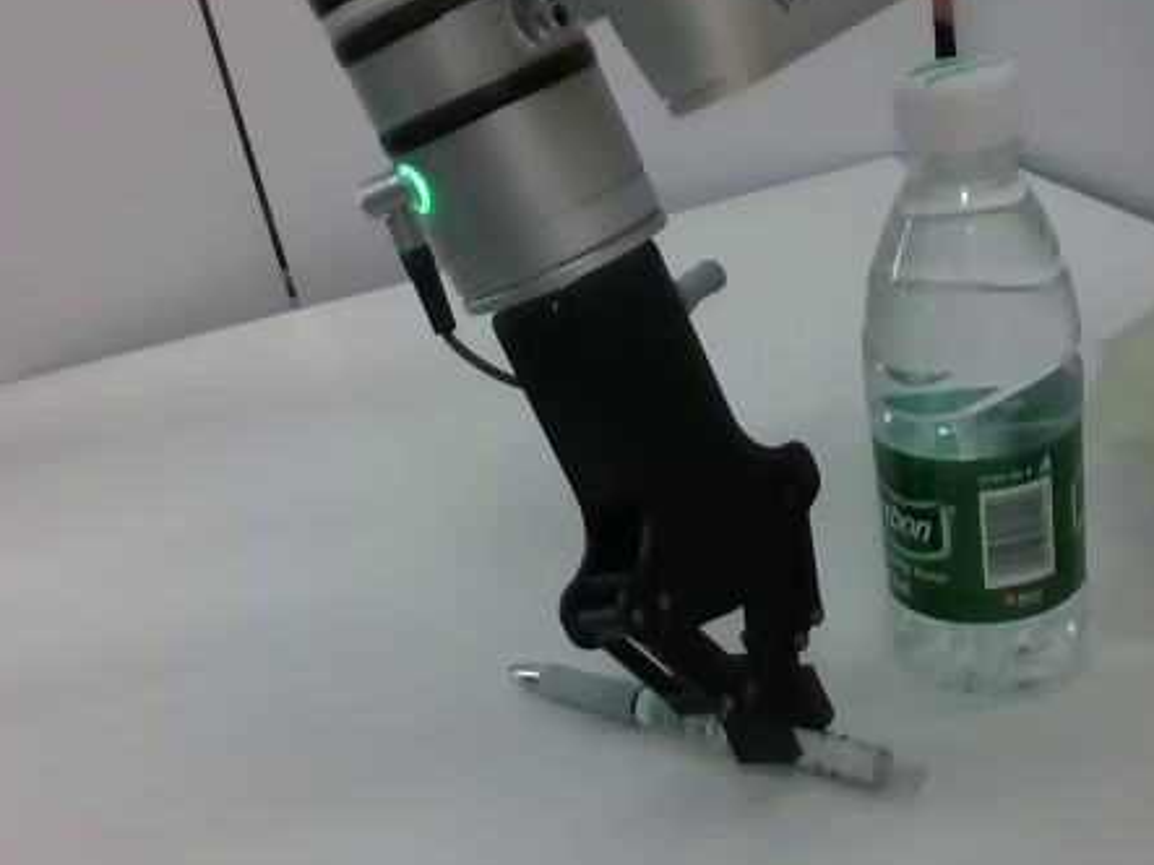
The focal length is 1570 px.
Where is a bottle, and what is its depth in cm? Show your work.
Position in the image: (972, 319)
Endpoints: (966, 60), (981, 693)
Apparent span = √((981 − 966)² + (693 − 60)²) = 633 px
Real span ≈ 18.0 cm
Distance = focal length × real span / apparent span = 1570 × 18.0 / 633 = 44.6 cm
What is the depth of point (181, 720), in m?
0.528
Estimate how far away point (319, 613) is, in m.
0.578
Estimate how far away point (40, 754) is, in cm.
52.2
